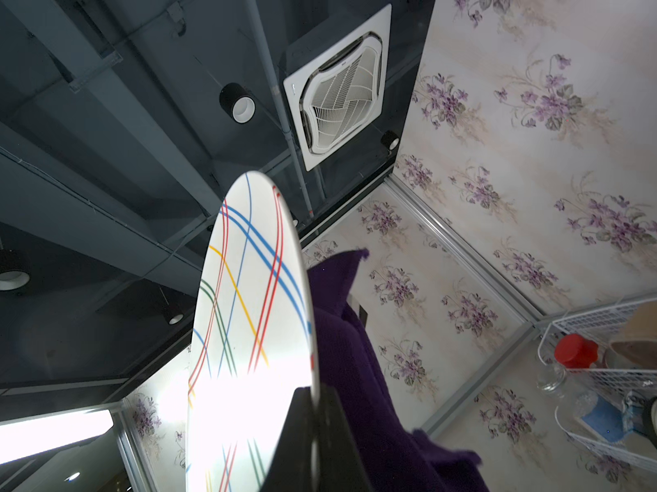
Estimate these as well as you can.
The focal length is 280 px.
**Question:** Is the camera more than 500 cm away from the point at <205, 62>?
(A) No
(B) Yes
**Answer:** A

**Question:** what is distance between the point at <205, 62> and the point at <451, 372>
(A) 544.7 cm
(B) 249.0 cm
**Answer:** B

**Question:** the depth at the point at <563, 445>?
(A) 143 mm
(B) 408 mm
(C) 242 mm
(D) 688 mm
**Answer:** D

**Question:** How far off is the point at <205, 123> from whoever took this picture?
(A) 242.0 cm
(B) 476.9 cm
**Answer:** A

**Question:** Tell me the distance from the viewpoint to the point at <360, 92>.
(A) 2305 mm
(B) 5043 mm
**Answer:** A

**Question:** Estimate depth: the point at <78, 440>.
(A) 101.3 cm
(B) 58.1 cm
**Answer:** B

